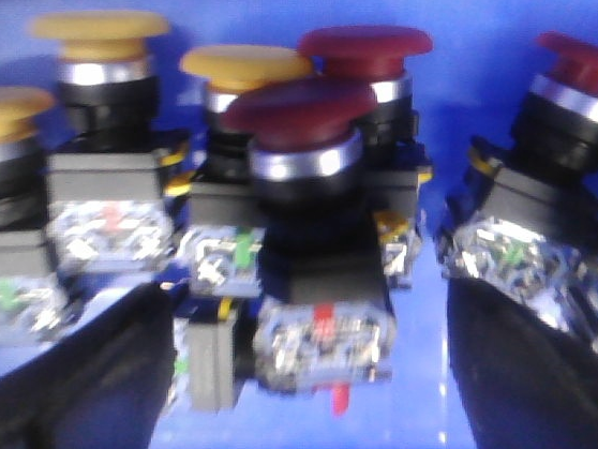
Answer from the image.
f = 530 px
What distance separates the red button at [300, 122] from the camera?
Around 11.7 cm
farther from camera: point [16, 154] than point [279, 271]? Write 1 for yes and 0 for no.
1
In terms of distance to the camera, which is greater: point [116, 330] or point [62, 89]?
Point [62, 89]
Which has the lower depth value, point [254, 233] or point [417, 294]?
Point [254, 233]
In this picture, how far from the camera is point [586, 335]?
Around 14.4 cm
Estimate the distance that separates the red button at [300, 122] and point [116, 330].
Around 5.7 cm
